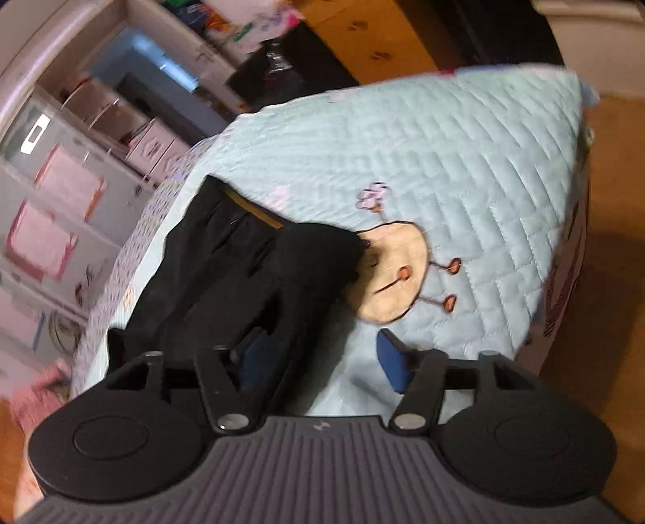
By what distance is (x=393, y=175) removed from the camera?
0.841 ft

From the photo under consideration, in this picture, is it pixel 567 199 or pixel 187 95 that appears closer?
pixel 567 199

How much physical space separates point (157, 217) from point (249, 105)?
2.789 ft

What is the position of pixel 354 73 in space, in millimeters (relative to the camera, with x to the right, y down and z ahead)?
(118, -780, 1057)

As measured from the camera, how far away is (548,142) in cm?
16.3

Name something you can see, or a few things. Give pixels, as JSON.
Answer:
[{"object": "dark fabric", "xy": [241, 277]}]

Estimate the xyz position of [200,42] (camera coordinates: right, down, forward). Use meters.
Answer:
(-0.971, -1.723, 1.721)

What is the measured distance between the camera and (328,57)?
1.004 metres

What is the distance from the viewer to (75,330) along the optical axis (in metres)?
1.881

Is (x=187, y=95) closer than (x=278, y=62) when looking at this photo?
No

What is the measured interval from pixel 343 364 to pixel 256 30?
1.970 metres

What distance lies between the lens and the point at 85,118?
5.398 feet

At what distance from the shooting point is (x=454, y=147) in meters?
0.223

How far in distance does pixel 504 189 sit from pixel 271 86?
150.6 centimetres

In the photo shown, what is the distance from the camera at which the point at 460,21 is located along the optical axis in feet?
2.249

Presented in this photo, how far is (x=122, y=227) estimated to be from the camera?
2.003m

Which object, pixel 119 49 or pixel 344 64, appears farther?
pixel 119 49

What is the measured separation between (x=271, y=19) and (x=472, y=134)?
1752mm
